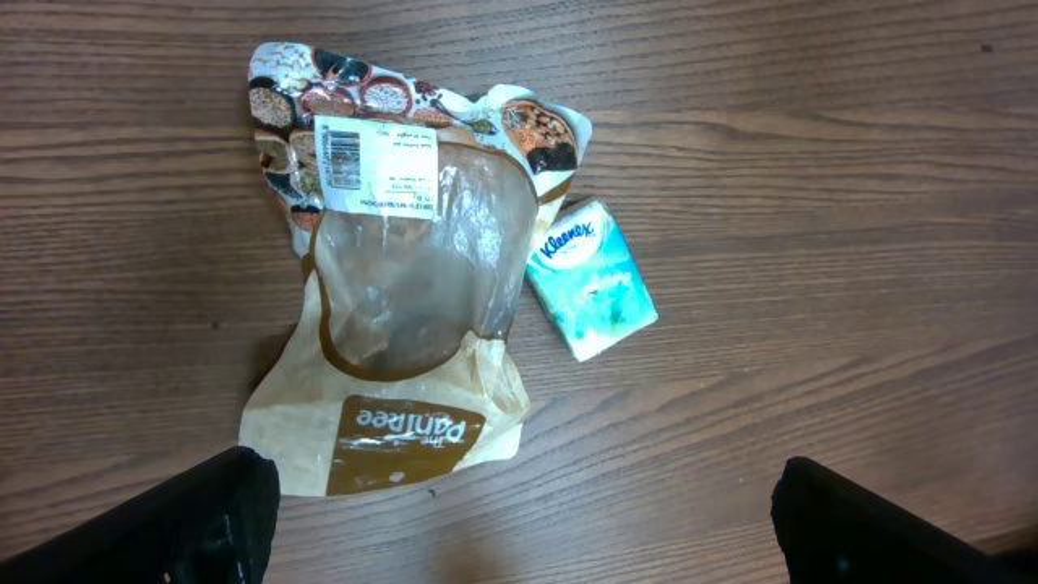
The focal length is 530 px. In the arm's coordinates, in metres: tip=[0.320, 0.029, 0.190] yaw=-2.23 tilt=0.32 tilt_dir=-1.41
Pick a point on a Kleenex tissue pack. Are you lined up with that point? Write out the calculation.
Kleenex tissue pack: at (581, 270)
Where the gripper would land: (444, 291)
Gap right in the image ≈ 0.071 m
Gap up in the image ≈ 0.006 m
Image right, in the arm's axes = (cos(yaw), sin(yaw)) = (cos(-2.23), sin(-2.23)) = (-0.612, -0.790)
Image up, in the arm's axes = (-sin(yaw), cos(yaw)) = (0.790, -0.612)
Move = gap right × image right + gap up × image up = 0.071 × (-0.612, -0.790) + 0.006 × (0.790, -0.612) = (-0.039, -0.060) m
New position = tip + move = (0.320, 0.029) + (-0.039, -0.060) = (0.281, -0.031) m
Distance to move = √((-0.039)² + (-0.060)²) = 0.072 m
Lined up (within 0.02 m)? 0.072 ≥ 0.02, so no
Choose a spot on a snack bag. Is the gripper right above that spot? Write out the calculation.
Snack bag: at (419, 176)
Where the gripper would land: (444, 291)
Gap right in the image ≈ -0.010 m
Gap up in the image ≈ 0.053 m
Image right, in the arm's axes = (cos(yaw), sin(yaw)) = (cos(-2.23), sin(-2.23)) = (-0.612, -0.790)
Image up, in the arm's axes = (-sin(yaw), cos(yaw)) = (0.790, -0.612)
Move = gap right × image right + gap up × image up = -0.010 × (-0.612, -0.790) + 0.053 × (0.790, -0.612) = (0.048, -0.025) m
New position = tip + move = (0.320, 0.029) + (0.048, -0.025) = (0.368, 0.004) m
Distance to move = √(0.048² + (-0.025)²) = 0.054 m
Lined up (within 0.02 m)? 0.054 ≥ 0.02, so no
